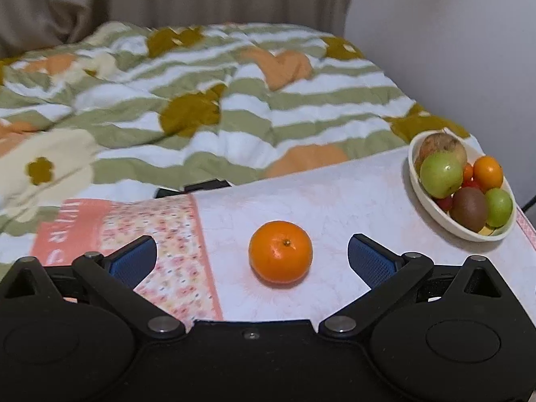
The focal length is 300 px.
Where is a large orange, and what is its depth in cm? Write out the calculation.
Pixel: (280, 252)
Edges: (248, 253), (312, 253)
Span in the image = 312 - 248 = 64 px
True span ≈ 5.7 cm
Depth = focal length · true span / span in the image = 300 · 5.7 / 64 = 26.7 cm
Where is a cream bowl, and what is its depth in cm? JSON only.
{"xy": [429, 203], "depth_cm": 30.9}
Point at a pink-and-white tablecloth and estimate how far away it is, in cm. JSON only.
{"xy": [333, 203], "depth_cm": 33.7}
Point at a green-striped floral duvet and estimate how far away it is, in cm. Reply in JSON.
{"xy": [172, 103], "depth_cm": 72.1}
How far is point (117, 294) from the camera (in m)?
0.073
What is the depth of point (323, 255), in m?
0.290
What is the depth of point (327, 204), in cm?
33.5
